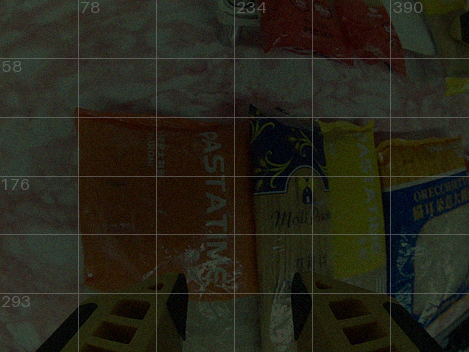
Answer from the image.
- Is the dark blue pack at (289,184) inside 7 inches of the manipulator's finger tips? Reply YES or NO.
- YES
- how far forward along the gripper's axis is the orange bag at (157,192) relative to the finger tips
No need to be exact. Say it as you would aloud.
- Four inches
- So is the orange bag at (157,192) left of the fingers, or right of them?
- Left
